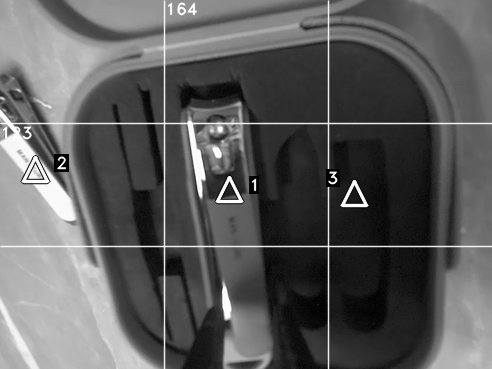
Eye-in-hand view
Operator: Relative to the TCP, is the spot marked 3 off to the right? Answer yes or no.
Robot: yes
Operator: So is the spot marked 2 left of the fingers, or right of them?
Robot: For alignment with the spot marked 2, the direction of travel is left.
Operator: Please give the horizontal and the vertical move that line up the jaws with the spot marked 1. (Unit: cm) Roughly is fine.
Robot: The horizontal and vertical correction to target the spot marked 1 is 0 cm to the left and 4 cm up.
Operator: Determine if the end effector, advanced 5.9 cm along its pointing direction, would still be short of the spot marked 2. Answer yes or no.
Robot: no
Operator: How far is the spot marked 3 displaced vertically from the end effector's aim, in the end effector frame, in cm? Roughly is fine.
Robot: Viewed through the wrist-mounted camera, the spot marked 3 is displaced vertically from the gripper's boresight by 4 cm up.
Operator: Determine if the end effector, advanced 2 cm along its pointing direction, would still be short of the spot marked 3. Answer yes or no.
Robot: no
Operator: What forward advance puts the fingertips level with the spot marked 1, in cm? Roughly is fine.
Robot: Along the tool axis, the spot marked 1 sits beyond the tool tip by 1 cm.
